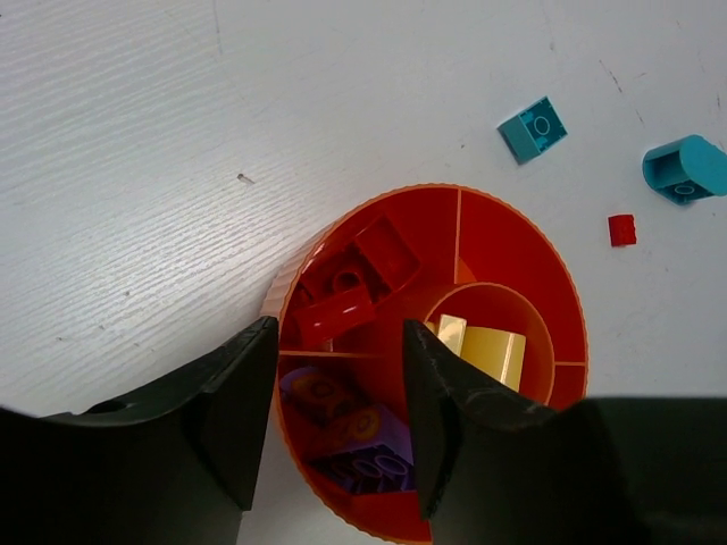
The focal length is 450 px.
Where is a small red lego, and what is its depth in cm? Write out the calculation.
Position in the image: (621, 227)
Edges: (620, 214), (624, 245)
Apparent span = √((624 − 620)² + (245 − 214)²) = 31 px
Actual span ≈ 2.4 cm
Depth = focal length × actual span ÷ apparent span = 450 × 2.4 ÷ 31 = 34.8 cm
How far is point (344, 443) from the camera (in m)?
0.17
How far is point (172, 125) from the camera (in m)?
0.24
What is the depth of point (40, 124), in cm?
22.4
